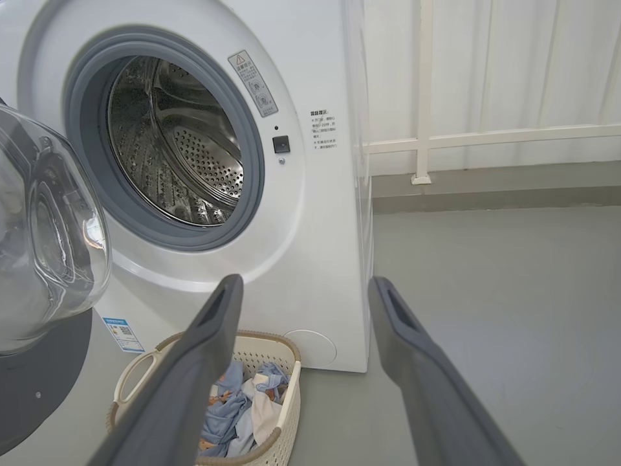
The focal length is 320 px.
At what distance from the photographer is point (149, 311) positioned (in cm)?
63.0

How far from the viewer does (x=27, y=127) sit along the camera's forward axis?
0.322m

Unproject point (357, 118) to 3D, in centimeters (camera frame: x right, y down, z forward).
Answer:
(6.4, -15.9, 44.4)

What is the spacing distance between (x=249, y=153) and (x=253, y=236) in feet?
0.458

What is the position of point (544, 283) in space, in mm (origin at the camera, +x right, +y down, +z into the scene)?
(568, 122, 792)

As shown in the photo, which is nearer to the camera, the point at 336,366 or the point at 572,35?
the point at 336,366

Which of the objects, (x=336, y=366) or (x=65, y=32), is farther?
(x=336, y=366)

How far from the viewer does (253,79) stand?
38.4cm

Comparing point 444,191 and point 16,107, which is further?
point 444,191

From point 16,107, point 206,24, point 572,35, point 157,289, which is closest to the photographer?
point 206,24

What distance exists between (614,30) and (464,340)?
1033 millimetres

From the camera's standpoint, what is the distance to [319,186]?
0.424 metres

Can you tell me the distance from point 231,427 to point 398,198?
942 mm

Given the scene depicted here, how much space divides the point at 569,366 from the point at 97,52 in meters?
0.913

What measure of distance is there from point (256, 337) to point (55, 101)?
1.631ft

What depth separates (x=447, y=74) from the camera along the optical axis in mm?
1083

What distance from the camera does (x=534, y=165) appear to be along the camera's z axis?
1.242m

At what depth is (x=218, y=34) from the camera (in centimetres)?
36.4

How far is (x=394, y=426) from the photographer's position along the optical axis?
0.529m

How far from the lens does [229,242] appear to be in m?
0.531

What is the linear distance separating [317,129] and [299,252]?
185 millimetres

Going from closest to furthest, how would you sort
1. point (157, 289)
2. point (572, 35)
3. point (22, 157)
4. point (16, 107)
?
point (22, 157) → point (16, 107) → point (157, 289) → point (572, 35)

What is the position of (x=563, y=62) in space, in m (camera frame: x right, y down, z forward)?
(0.781, -0.527, 0.989)
